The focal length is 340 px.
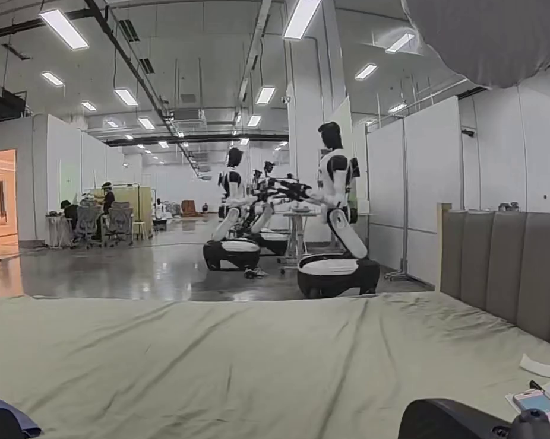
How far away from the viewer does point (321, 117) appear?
21.651ft

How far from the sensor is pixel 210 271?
4400 millimetres

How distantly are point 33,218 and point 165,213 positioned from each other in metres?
3.23

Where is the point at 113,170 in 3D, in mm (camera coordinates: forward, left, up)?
(7947, 4079, 1329)

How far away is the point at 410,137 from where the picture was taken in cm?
355.8

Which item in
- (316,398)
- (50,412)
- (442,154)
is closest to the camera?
(50,412)

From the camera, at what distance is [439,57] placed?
56.21 inches

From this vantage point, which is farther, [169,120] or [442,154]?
[169,120]

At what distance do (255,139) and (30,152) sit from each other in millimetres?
5592

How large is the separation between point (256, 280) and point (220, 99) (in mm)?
6707

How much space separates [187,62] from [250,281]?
737.9 cm

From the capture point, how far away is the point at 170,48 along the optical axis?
7921 millimetres

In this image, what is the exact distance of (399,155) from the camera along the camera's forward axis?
150.56 inches

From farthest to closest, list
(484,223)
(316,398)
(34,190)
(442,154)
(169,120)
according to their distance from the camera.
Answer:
1. (169,120)
2. (34,190)
3. (442,154)
4. (484,223)
5. (316,398)

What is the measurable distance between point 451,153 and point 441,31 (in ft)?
5.70

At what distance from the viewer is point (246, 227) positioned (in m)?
5.64

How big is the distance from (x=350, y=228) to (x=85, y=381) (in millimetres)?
2671

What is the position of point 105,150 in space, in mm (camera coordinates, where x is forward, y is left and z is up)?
(7931, 4327, 1890)

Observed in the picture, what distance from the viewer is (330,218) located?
9.820 feet

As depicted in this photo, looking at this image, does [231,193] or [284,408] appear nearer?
[284,408]

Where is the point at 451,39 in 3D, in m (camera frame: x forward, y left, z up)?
(1.306, -0.839, 0.820)

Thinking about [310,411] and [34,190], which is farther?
[34,190]

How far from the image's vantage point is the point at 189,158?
8353mm
